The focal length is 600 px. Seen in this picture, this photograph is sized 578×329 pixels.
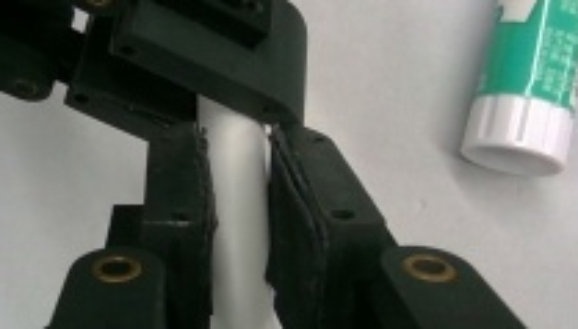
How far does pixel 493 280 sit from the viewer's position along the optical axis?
0.183 meters

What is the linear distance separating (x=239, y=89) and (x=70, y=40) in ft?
0.123

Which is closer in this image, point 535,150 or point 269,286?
point 269,286

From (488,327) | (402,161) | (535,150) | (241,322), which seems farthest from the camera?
(402,161)

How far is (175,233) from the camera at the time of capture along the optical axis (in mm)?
71

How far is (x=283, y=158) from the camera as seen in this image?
9.0cm

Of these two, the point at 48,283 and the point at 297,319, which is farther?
the point at 48,283

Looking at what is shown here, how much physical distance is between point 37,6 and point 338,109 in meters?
0.107

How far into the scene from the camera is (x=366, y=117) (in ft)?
0.630

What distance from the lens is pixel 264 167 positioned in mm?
97

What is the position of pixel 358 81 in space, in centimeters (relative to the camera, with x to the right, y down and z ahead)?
(2.1, -2.6, 19.4)

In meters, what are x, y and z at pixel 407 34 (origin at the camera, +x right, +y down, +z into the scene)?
(0.037, -0.041, 0.198)

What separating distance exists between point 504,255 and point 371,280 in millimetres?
121

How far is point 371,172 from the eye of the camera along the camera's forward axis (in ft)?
0.618

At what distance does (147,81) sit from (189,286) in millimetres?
53

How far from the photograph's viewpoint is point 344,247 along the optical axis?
2.91 inches

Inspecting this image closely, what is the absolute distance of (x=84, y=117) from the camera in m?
0.189

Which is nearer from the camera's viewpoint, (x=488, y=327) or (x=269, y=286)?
(x=488, y=327)

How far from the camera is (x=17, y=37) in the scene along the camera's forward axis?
0.353ft

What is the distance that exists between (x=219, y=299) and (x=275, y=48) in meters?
0.048

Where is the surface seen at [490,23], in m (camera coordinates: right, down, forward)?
(0.062, -0.044, 0.198)

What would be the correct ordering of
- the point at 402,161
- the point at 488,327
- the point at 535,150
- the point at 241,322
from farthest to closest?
the point at 402,161
the point at 535,150
the point at 241,322
the point at 488,327

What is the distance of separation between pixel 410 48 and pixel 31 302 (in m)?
0.142
